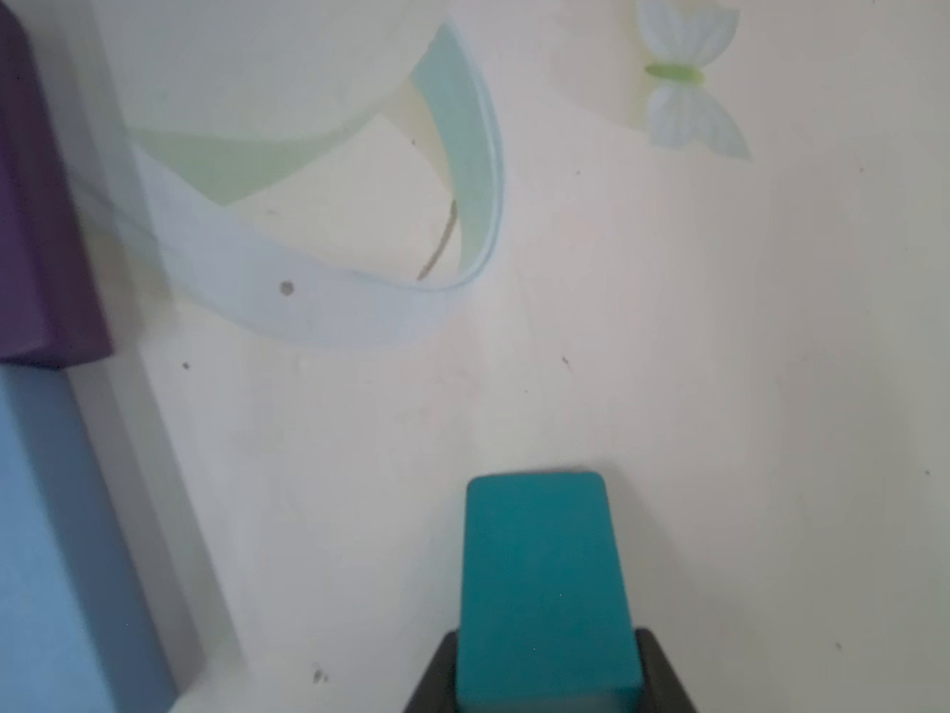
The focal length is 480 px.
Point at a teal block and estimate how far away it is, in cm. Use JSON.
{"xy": [548, 677], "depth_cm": 7.5}
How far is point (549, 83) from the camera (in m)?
0.12
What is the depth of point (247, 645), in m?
0.09
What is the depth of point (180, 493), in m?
0.09
